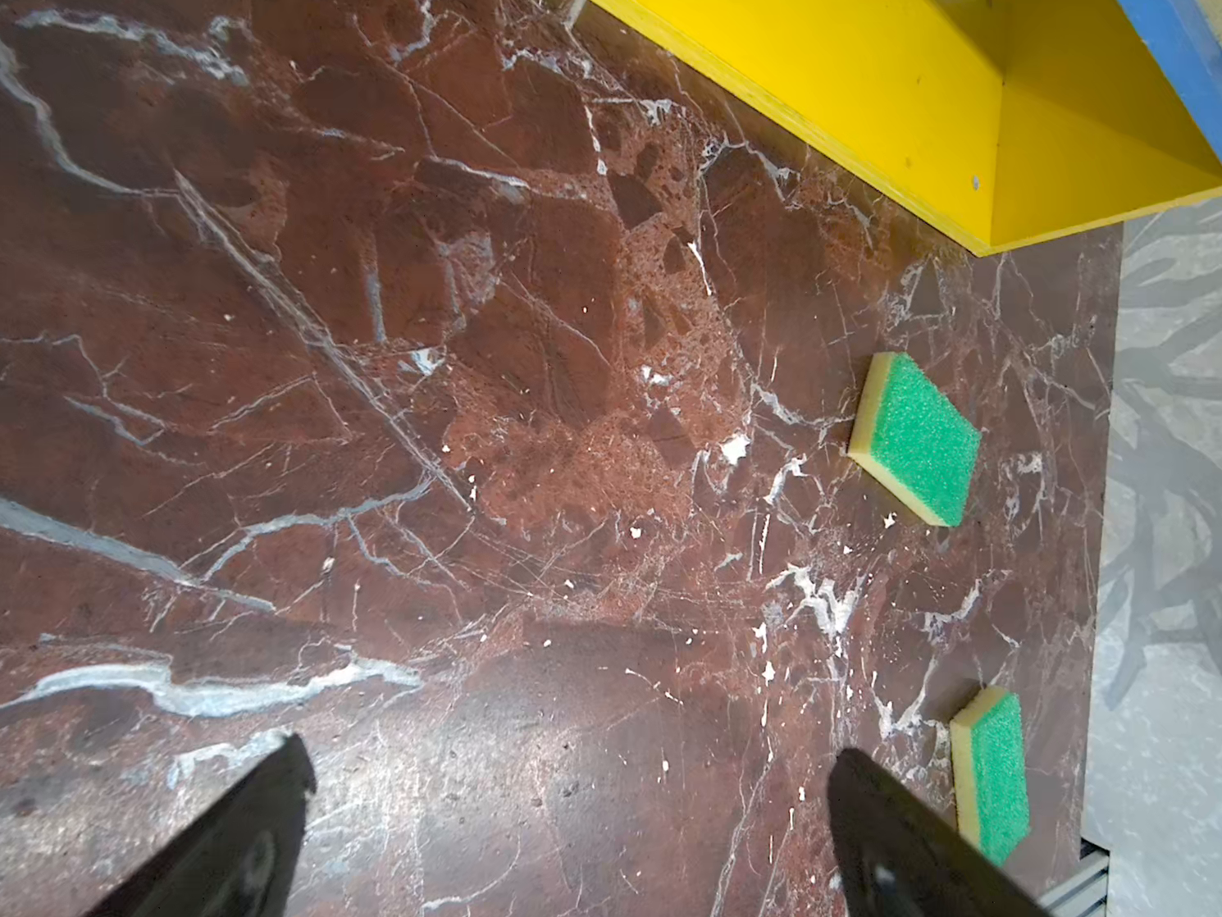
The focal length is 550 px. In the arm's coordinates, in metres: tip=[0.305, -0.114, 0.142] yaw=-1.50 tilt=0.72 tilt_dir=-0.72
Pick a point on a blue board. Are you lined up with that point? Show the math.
Blue board: at (1162, 9)
Spot straight below the gripper: (381, 615)
Gap right in the image ≈ 0.266 m
Gap up in the image ≈ 0.222 m
Image right, in the arm's axes = (cos(yaw), sin(yaw)) = (cos(-1.50), sin(-1.50)) = (0.071, -0.997)
Image up, in the arm's axes = (-sin(yaw), cos(yaw)) = (0.997, 0.071)
Move = gap right × image right + gap up × image up = 0.266 × (0.071, -0.997) + 0.222 × (0.997, 0.071) = (0.240, -0.249) m
New position = tip + move = (0.305, -0.114) + (0.240, -0.249) = (0.545, -0.363) m
Length of the move = √(0.240² + (-0.249)²) = 0.346 m
Lined up (within 0.02 m)? 0.346 ≥ 0.02, so no
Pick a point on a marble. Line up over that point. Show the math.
Marble: at (336, 330)
Spot straight below the gripper: (381, 615)
Gap right in the image ≈ -0.016 m
Gap up in the image ≈ 0.097 m
Image right, in the arm's axes = (cos(yaw), sin(yaw)) = (cos(-1.50), sin(-1.50)) = (0.071, -0.997)
Image up, in the arm's axes = (-sin(yaw), cos(yaw)) = (0.997, 0.071)
Move = gap right × image right + gap up × image up = -0.016 × (0.071, -0.997) + 0.097 × (0.997, 0.071) = (0.096, 0.023) m
New position = tip + move = (0.305, -0.114) + (0.096, 0.023) = (0.401, -0.091) m
Length of the move = √(0.096² + 0.023²) = 0.099 m
Lined up before the move (within 0.02 m)? 0.099 ≥ 0.02, so no
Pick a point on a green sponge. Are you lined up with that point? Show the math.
Green sponge: at (916, 443)
Spot straight below the gripper: (381, 615)
Gap right in the image ≈ 0.330 m
Gap up in the image ≈ 0.067 m
Image right, in the arm's axes = (cos(yaw), sin(yaw)) = (cos(-1.50), sin(-1.50)) = (0.071, -0.997)
Image up, in the arm's axes = (-sin(yaw), cos(yaw)) = (0.997, 0.071)
Move = gap right × image right + gap up × image up = 0.330 × (0.071, -0.997) + 0.067 × (0.997, 0.071) = (0.090, -0.324) m
New position = tip + move = (0.305, -0.114) + (0.090, -0.324) = (0.395, -0.438) m
Length of the move = √(0.090² + (-0.324)²) = 0.336 m
Lined up (within 0.02 m)? 0.336 ≥ 0.02, so no
